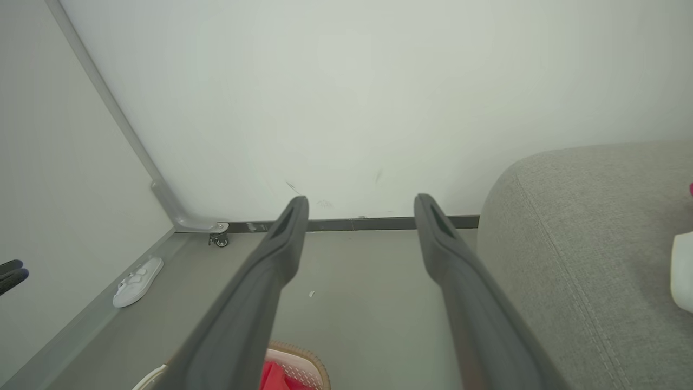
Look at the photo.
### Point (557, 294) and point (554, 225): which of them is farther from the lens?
point (554, 225)

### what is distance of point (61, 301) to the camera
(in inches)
about 23.0 inches

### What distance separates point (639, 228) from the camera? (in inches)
about 8.8 inches

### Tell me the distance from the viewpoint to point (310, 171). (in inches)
about 28.4 inches

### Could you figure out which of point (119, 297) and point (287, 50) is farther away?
point (119, 297)

